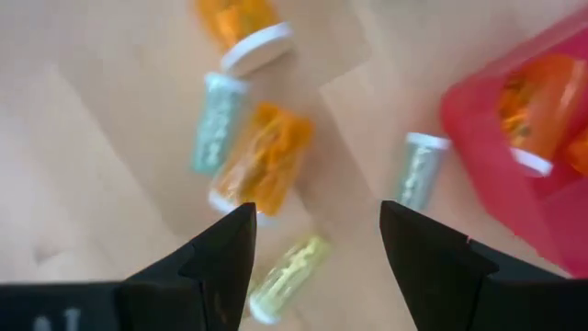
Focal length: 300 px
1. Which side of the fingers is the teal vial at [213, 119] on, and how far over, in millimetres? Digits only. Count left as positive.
+62
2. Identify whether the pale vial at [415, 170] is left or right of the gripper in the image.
right
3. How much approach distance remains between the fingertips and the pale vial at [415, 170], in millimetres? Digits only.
87
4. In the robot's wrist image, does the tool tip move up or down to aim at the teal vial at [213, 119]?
up
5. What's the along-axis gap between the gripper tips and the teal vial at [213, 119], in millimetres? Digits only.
88
